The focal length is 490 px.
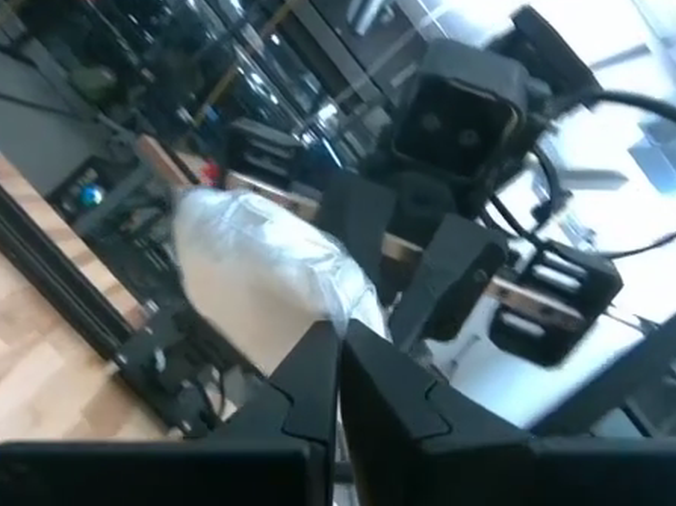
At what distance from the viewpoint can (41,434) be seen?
0.39 metres

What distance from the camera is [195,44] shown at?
12.491ft

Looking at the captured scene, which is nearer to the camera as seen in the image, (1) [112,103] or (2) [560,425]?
(2) [560,425]

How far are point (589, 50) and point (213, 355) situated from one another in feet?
11.40

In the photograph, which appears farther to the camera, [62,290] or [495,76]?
[62,290]

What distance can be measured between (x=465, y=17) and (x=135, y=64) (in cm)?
254.0

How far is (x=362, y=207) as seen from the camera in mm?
207

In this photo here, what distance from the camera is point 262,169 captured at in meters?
0.23

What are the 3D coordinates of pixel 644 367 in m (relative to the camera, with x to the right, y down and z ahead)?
(0.361, 0.136, 0.608)

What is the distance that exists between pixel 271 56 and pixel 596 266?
412.0 cm

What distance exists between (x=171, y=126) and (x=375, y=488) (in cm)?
418.8

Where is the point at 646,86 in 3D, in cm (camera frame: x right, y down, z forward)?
(185.4, -100.6, 311.0)

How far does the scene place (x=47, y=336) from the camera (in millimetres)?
486

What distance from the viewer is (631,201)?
361.4 cm

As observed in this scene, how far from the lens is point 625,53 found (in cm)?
305.1

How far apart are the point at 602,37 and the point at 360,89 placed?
1745mm

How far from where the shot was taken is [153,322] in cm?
59.7

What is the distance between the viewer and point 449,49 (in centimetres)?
22.1

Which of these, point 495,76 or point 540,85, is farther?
point 540,85

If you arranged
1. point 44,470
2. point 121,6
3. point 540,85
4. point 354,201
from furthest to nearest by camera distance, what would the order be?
1. point 121,6
2. point 540,85
3. point 354,201
4. point 44,470

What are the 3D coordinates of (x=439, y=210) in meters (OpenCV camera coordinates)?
(0.046, -0.019, 0.229)

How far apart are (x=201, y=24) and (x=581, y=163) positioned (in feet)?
10.23

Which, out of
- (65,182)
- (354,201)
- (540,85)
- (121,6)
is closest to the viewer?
(354,201)
